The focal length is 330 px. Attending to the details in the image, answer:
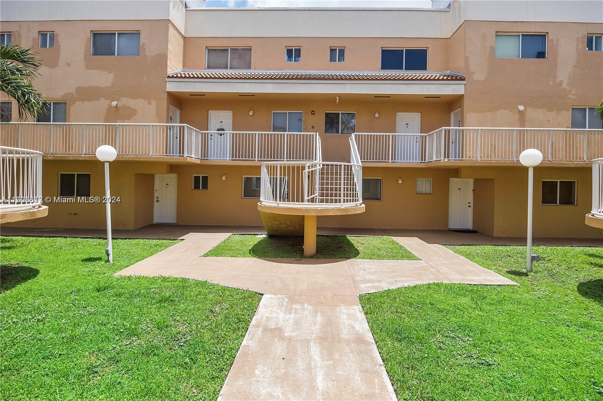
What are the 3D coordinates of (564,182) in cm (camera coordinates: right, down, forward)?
(1031, -69, 1295)

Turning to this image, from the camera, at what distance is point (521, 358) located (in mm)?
3670

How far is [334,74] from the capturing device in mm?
13891

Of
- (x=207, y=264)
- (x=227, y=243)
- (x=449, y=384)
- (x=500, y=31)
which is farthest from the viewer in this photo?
(x=500, y=31)

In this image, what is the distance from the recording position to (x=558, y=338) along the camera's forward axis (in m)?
4.14

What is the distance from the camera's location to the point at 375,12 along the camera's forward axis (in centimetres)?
1455

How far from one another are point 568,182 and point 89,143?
18.5 meters

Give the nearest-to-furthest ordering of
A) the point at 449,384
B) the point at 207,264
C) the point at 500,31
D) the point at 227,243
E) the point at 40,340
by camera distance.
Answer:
the point at 449,384 → the point at 40,340 → the point at 207,264 → the point at 227,243 → the point at 500,31

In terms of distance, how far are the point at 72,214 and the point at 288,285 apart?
11421mm

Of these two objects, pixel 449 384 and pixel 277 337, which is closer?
pixel 449 384

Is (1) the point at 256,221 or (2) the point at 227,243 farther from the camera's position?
(1) the point at 256,221

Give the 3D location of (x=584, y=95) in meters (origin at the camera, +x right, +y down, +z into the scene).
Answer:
(10.86, -4.04, 12.69)

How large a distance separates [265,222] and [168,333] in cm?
629

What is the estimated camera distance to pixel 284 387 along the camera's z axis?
3.22 meters

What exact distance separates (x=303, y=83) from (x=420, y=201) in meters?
6.72

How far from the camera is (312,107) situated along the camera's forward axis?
45.9 feet

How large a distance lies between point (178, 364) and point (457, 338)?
3323 mm

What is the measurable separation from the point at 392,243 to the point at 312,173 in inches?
155

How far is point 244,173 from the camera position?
13.9 m

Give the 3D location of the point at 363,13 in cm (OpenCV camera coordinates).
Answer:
(272, -828, 1459)

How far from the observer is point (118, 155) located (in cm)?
1178

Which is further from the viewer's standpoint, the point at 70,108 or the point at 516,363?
the point at 70,108

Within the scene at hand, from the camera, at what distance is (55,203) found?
13.2 metres
